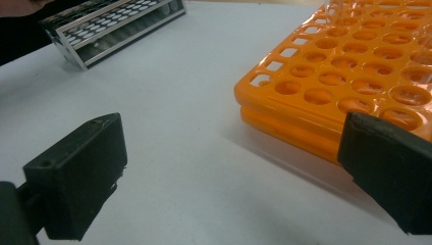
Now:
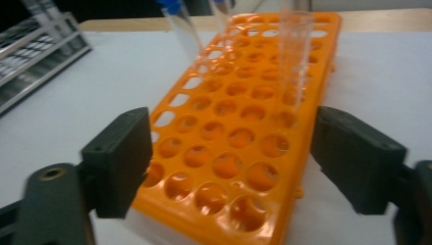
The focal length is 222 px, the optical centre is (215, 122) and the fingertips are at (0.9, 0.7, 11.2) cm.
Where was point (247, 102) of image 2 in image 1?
[379, 45]
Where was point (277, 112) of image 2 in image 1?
[418, 53]
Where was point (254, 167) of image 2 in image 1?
[395, 91]
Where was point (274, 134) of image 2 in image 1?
[416, 68]
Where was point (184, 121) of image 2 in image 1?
[311, 56]
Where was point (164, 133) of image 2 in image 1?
[292, 61]
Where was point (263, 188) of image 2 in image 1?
[409, 104]
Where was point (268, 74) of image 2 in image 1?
[398, 26]
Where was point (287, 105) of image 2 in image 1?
[428, 49]
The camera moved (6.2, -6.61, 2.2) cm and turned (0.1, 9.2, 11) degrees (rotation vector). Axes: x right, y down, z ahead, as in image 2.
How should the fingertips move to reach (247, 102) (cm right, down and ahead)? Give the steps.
Same point in image 1: (379, 45)
Lens distortion: small
Without the rotation = (379, 45) rotated by (-0.1, -9.2, -11) degrees = (314, 28)
Parallax in y = 28 - 102 = -74 px
Pixels from centre = 28 - 122 = -94 px
Depth = (focal length × move down - pixels from centre × move ahead) / parallax = (222 × (-6.61) - (-94) × 2.2) / (-74) = (-1467.42 - (-206.8)) / (-74) = -1260.62 / (-74) = 17.0 cm
Right of the camera = (x - centre x) × depth / focal length = (247 - 215) × 17.0 / 222 = 2.5 cm
Down from the camera = (y - centre y) × depth / focal length = (102 - 122) × 17.0 / 222 = -1.5 cm
Offset = (right, down, depth) - fingertips = (2.5, -1.5, 17.0) - (0.9, 0.7, 11.2) = (1.6, -2.2, 5.8) cm
Would closing now pinch that exact spot? no
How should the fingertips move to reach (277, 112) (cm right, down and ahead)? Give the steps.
Same point in image 1: (418, 53)
Lens distortion: small
Without the rotation = (418, 53) rotated by (-0.1, -9.2, -11) degrees = (346, 31)
Parallax in y = 31 - 112 = -81 px
Pixels from centre = 31 - 122 = -91 px
Depth = (focal length × move down - pixels from centre × move ahead) / parallax = (222 × (-6.61) - (-91) × 2.2) / (-81) = (-1467.42 - (-200.2)) / (-81) = -1267.22 / (-81) = 15.6 cm
Right of the camera = (x - centre x) × depth / focal length = (277 - 215) × 15.6 / 222 = 4.4 cm
Down from the camera = (y - centre y) × depth / focal length = (112 - 122) × 15.6 / 222 = -0.7 cm
Offset = (right, down, depth) - fingertips = (4.4, -0.7, 15.6) - (0.9, 0.7, 11.2) = (3.5, -1.4, 4.4) cm
Would closing now pinch that exact spot? no
